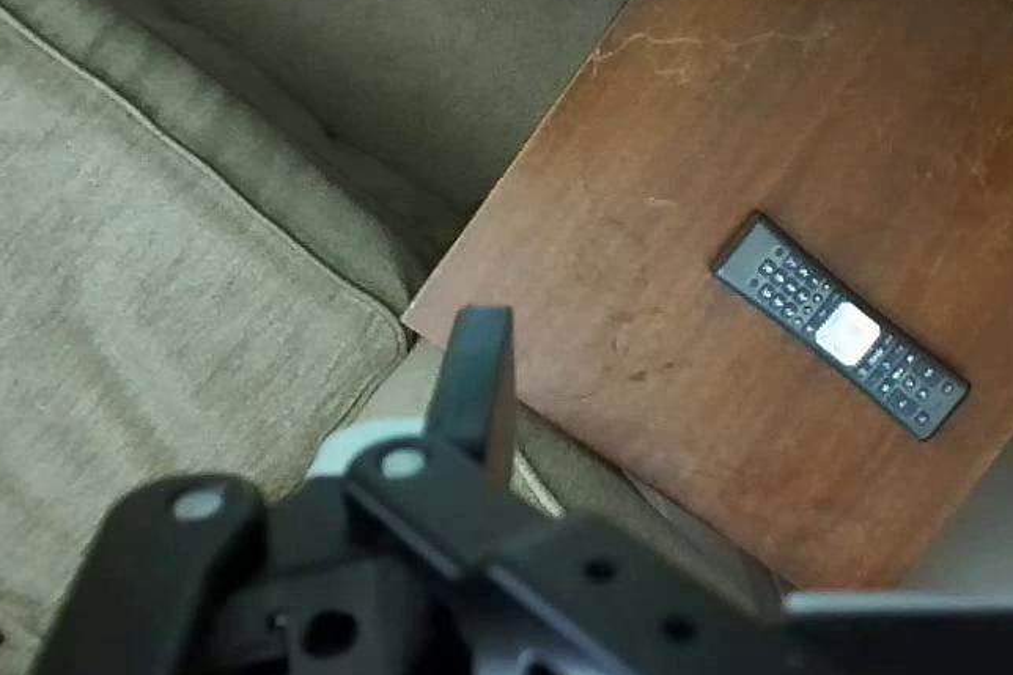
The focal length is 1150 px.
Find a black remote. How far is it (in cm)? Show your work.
Pixel: (768, 266)
Edges: (734, 242), (950, 414)
Size in the image = √((950 - 734)² + (414 - 242)²) = 276 px
True size ≈ 18.6 cm
Distance from the camera = focal length × true size / size in the image = 1150 × 18.6 / 276 = 77.5 cm
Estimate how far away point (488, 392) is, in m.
0.131
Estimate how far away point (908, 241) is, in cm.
76.8
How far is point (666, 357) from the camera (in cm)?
76.7
